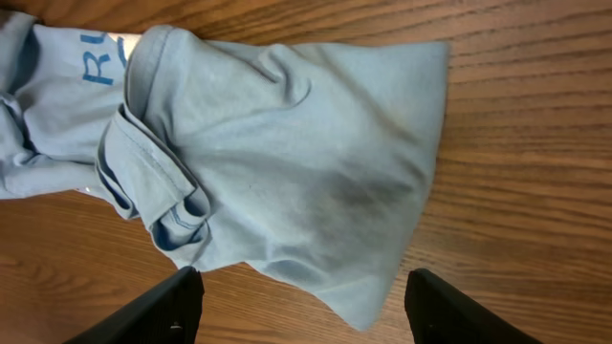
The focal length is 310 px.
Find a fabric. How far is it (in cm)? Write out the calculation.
Location: (264, 156)
Endpoints: (85, 166), (428, 188)
Span in pixels = √((428 - 85)² + (188 - 166)²) = 344 px
Real span ≈ 25.6 cm
Distance = focal length × real span / span in pixels = 310 × 25.6 / 344 = 23.1 cm
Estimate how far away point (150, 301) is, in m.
0.069
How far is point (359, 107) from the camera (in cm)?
18.9
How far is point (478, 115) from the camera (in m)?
0.178
